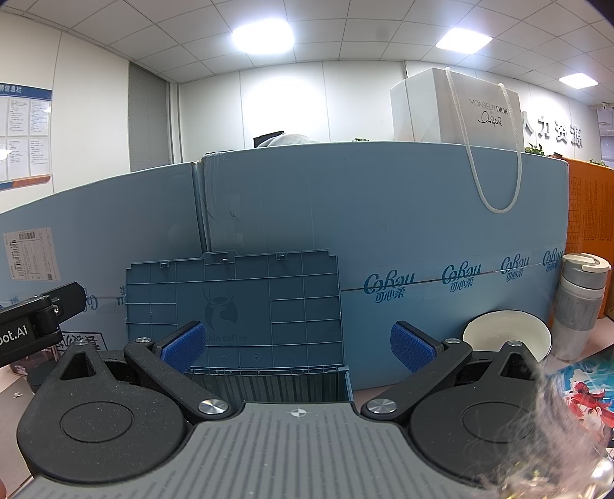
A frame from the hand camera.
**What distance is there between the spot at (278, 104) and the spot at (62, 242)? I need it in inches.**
147.3 in

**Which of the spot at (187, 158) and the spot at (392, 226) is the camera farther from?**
The spot at (187, 158)

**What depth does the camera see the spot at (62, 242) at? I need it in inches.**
10.7 in

